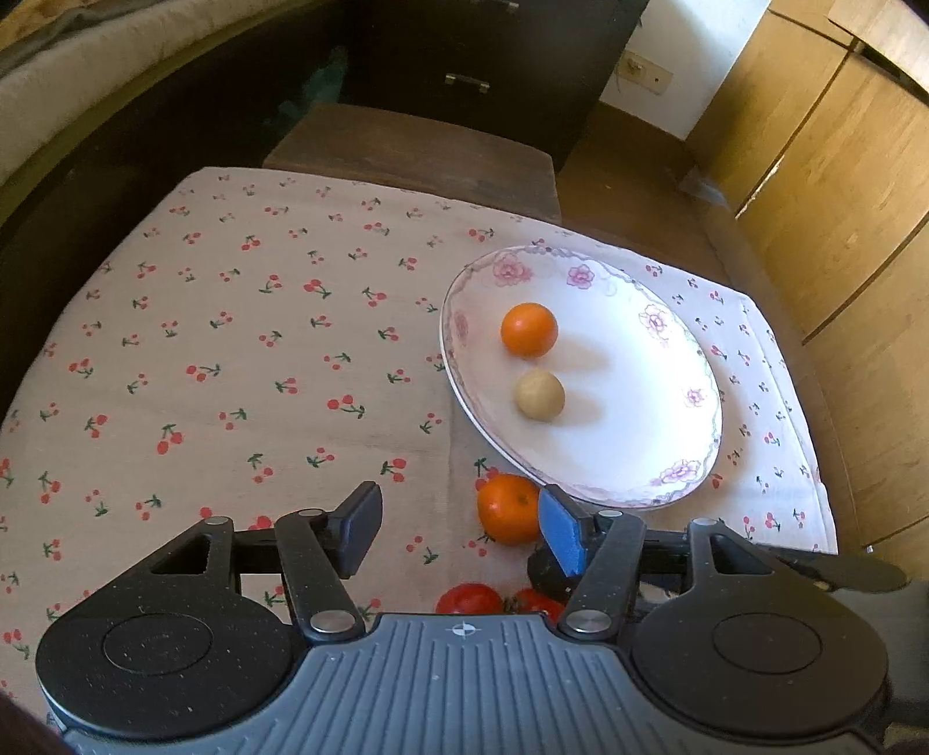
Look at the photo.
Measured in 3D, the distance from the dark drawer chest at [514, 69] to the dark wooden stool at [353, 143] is 581 mm.
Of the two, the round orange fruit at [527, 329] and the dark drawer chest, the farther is the dark drawer chest.
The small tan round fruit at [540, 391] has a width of 28 mm.
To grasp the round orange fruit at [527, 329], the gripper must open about 33 mm.
